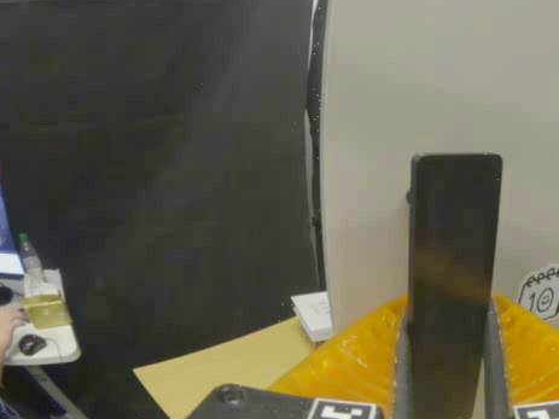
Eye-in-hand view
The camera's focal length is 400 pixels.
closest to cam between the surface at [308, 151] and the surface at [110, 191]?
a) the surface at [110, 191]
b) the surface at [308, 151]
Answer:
a
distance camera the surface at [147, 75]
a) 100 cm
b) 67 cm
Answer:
a
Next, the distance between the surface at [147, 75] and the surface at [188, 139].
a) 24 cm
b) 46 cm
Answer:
a
